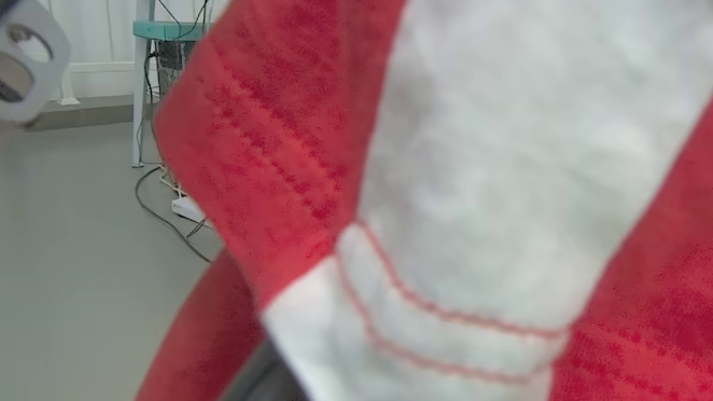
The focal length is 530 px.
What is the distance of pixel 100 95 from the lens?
9.268ft

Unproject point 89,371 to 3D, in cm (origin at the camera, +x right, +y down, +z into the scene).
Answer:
(-44.9, 29.5, 100.6)

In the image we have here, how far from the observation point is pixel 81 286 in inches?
51.12

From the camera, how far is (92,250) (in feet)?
4.82

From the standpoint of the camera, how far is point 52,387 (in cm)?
96.9

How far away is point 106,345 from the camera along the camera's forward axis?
3.538ft

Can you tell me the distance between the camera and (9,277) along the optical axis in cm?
134.1

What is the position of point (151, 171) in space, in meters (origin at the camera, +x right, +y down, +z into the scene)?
(-0.687, -0.094, 2.014)

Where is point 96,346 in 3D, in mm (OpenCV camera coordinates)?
(-467, 269, 1073)

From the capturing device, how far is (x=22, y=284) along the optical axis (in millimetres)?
1309

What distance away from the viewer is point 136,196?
1826 millimetres

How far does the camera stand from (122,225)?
5.288 ft
